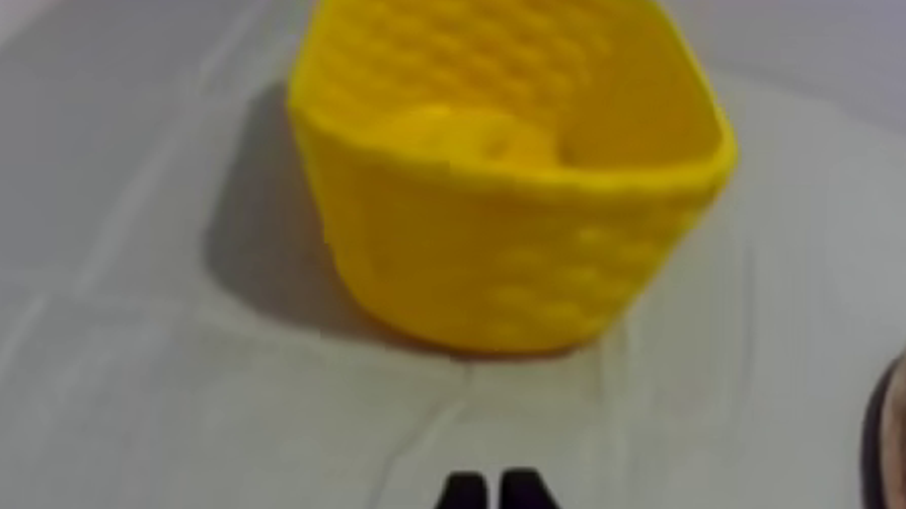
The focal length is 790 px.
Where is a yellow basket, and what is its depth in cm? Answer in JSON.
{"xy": [550, 128], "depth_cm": 50.7}
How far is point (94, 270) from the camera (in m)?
0.388
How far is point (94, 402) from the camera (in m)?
0.329
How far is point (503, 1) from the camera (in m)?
0.458
